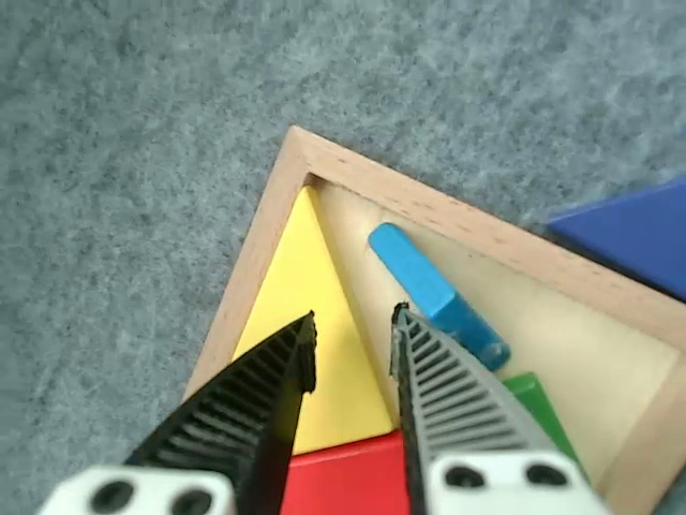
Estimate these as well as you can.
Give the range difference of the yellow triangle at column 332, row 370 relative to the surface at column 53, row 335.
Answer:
-0.035 meters
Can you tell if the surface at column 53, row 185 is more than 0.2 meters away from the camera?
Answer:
no
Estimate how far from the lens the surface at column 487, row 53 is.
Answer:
0.122 meters
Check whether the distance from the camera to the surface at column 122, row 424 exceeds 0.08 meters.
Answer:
yes
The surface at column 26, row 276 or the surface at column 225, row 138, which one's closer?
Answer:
the surface at column 225, row 138
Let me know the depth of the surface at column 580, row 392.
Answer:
0.124 meters
